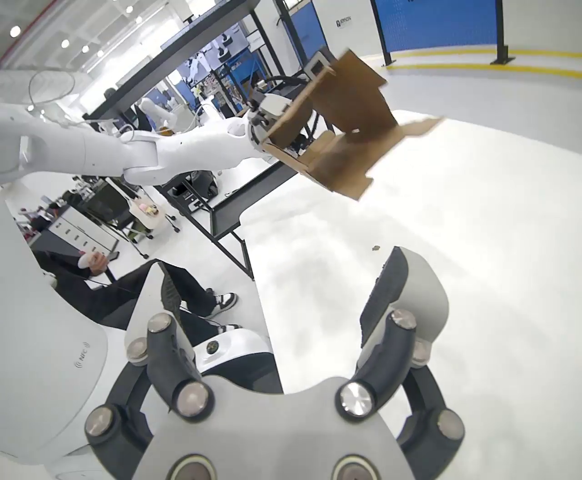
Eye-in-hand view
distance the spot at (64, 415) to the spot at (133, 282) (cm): 68
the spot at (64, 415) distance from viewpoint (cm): 26
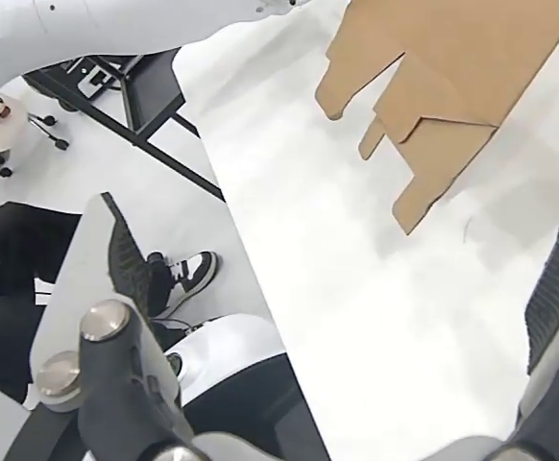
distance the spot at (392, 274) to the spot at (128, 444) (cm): 25
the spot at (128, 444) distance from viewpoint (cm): 7
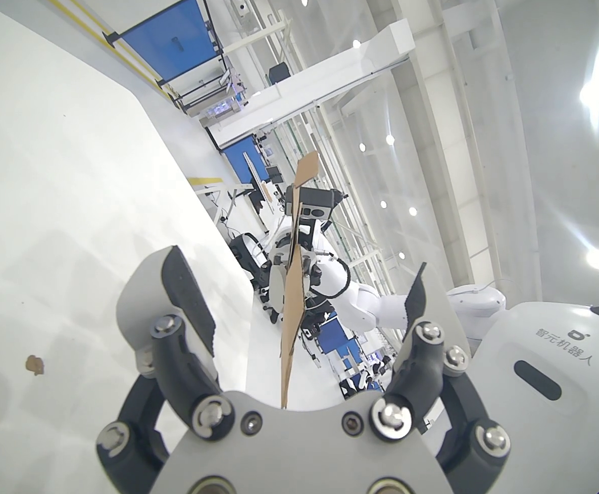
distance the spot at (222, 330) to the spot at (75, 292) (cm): 25
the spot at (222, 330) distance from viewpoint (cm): 42
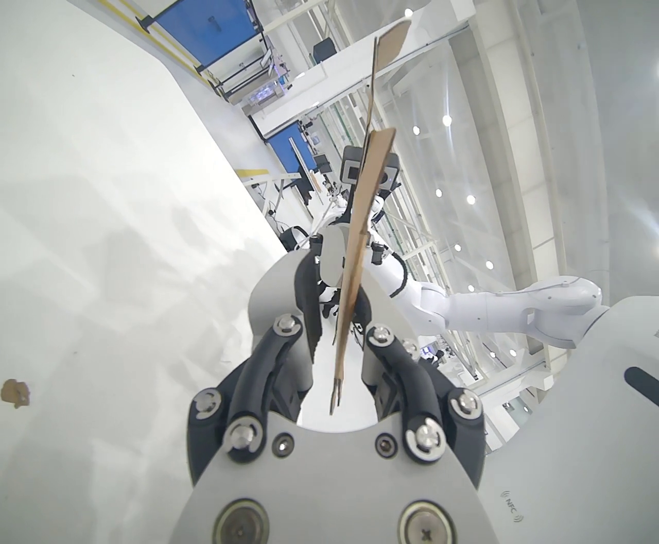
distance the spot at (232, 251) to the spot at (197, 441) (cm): 35
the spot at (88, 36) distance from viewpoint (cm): 27
